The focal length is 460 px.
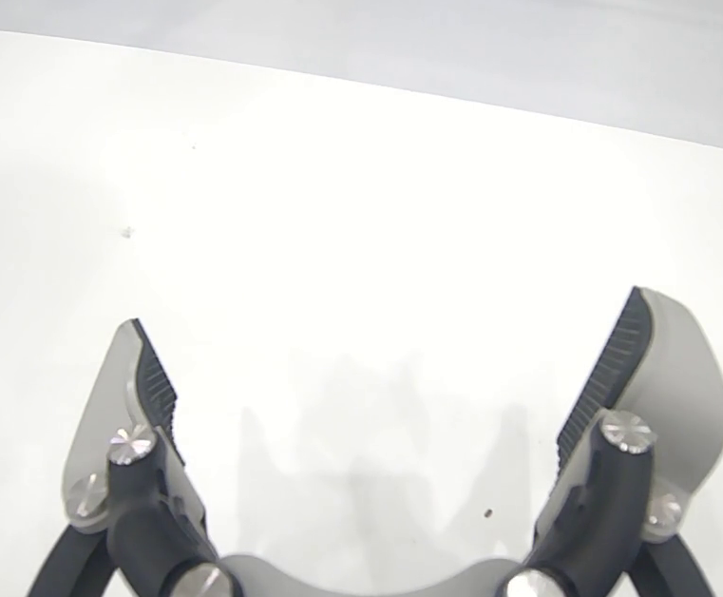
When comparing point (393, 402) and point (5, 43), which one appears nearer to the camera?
point (393, 402)

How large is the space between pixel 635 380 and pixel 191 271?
0.776ft

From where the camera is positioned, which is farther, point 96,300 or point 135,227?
point 135,227

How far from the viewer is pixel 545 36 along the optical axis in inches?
62.87

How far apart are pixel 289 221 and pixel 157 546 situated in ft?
0.747

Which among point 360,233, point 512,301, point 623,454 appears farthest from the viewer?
point 360,233

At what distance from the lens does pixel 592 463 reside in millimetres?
72

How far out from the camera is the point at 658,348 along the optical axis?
3.03 inches

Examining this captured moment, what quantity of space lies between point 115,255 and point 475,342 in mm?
217

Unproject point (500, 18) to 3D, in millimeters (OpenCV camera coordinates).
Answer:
(534, -1049, 1682)

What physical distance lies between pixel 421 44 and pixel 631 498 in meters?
1.839

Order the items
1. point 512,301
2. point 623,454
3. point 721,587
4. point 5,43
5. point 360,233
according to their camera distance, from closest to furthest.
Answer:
1. point 623,454
2. point 721,587
3. point 512,301
4. point 360,233
5. point 5,43

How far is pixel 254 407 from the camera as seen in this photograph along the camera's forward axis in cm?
21.7

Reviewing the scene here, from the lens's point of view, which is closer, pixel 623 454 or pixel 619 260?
pixel 623 454

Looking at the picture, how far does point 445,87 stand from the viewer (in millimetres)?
1480

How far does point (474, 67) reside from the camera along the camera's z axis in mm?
1525

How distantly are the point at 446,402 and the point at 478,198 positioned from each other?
132 millimetres

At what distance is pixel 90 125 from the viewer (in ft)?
1.146

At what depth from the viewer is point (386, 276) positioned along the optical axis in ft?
0.829

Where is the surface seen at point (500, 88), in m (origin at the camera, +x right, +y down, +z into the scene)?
(0.460, -0.672, 1.454)

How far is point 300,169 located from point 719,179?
0.857ft

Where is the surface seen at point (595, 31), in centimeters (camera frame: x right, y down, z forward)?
(84.4, -95.0, 159.0)

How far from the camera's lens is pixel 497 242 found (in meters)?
0.260
